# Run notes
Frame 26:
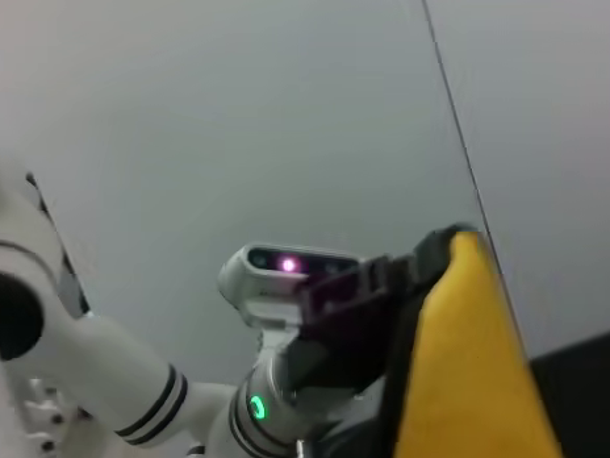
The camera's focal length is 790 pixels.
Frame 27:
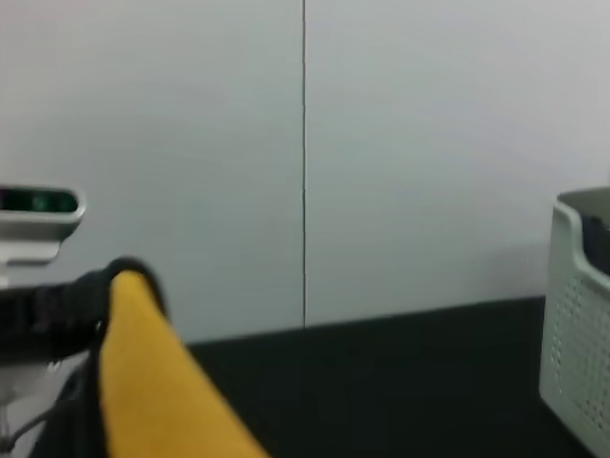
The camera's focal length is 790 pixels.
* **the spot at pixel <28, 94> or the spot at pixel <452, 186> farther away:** The spot at pixel <452, 186>.
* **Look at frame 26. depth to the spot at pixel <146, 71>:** 0.758 m.
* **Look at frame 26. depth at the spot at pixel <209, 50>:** 0.762 m.
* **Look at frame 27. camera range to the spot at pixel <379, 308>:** 0.939 m.
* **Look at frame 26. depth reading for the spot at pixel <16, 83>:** 0.746 m.
